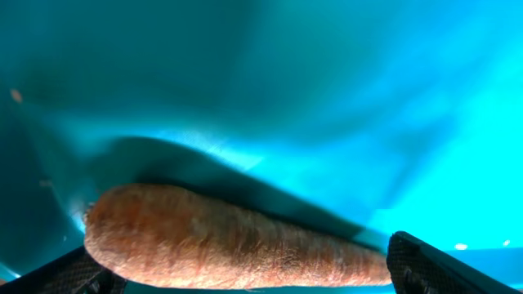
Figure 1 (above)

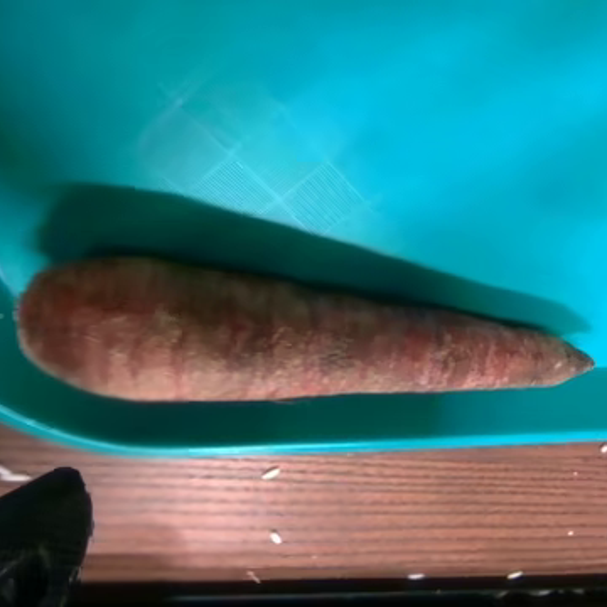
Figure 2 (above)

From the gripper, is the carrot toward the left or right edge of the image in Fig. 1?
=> left
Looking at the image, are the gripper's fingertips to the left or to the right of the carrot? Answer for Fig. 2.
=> right
